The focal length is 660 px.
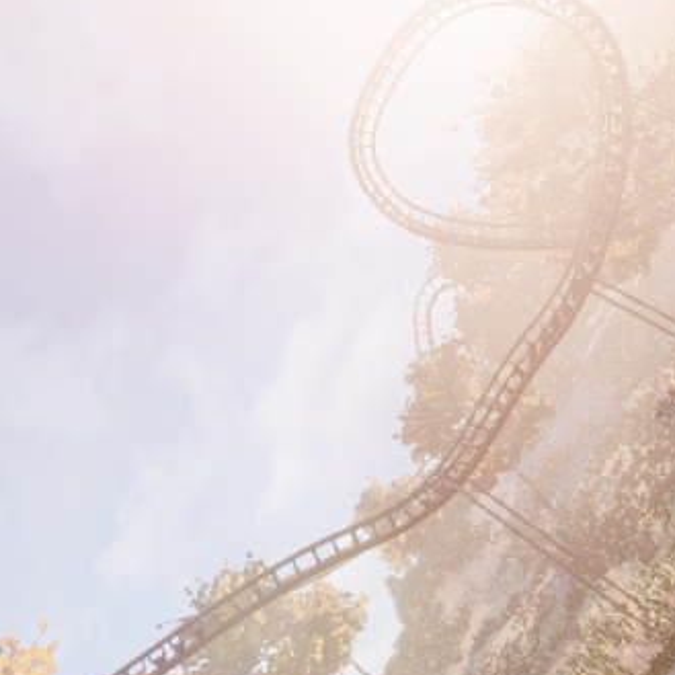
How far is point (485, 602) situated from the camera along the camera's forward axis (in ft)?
182

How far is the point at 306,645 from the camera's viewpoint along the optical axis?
5152 centimetres

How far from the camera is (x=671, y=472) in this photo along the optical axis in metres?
32.5

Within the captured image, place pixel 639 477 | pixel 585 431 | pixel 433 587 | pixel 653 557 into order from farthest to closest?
1. pixel 433 587
2. pixel 585 431
3. pixel 639 477
4. pixel 653 557

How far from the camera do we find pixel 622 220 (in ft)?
117

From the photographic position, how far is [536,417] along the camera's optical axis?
4636 cm

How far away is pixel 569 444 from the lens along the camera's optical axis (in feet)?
193

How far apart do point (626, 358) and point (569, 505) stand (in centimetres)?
2001

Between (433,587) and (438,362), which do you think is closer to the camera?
(438,362)

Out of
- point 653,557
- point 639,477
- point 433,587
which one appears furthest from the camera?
point 433,587

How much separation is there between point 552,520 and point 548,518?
3.56m

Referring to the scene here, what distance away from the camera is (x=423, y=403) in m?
47.8

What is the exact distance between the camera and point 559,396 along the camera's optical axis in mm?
75977

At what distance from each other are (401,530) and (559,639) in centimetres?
1233

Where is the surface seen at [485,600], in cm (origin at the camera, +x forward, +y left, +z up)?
(5591, -1259, -2204)

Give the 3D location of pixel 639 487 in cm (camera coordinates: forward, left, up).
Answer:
(3872, -1797, -882)

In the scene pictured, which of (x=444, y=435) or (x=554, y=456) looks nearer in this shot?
(x=444, y=435)

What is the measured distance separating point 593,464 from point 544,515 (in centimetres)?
657

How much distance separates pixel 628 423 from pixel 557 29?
91.9 feet

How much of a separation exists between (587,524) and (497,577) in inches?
640

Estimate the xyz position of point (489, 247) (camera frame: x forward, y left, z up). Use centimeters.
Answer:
(3617, -854, 509)

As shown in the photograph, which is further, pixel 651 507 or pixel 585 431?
pixel 585 431

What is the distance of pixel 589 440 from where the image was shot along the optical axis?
183 ft
